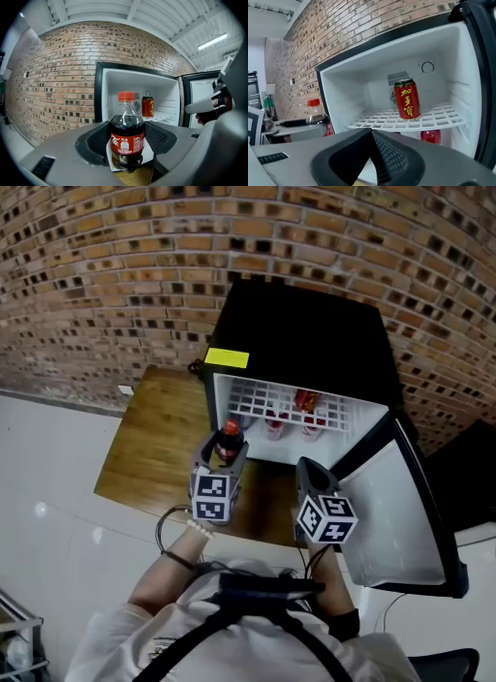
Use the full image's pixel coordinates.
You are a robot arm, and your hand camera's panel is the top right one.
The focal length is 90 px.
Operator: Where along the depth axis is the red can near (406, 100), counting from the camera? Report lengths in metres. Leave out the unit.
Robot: 0.246
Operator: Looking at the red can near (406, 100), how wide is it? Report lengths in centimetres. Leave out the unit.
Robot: 6.0
